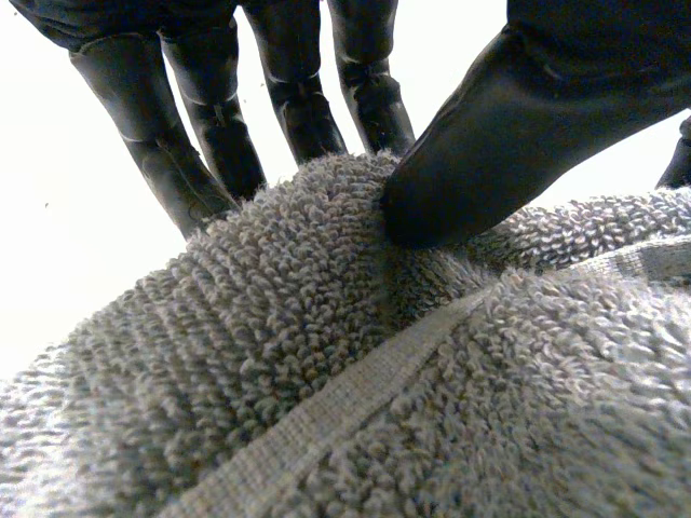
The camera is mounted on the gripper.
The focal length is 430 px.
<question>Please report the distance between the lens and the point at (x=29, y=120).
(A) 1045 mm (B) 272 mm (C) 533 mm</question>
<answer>C</answer>
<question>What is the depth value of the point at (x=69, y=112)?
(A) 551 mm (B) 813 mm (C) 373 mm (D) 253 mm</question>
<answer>A</answer>
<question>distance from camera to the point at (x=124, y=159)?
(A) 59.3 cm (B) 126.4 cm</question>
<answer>A</answer>
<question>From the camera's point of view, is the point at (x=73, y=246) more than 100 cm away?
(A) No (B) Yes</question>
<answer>A</answer>
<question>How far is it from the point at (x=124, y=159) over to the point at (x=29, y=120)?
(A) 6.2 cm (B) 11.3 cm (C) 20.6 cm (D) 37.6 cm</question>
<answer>B</answer>
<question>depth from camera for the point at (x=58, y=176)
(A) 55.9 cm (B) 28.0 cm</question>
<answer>A</answer>
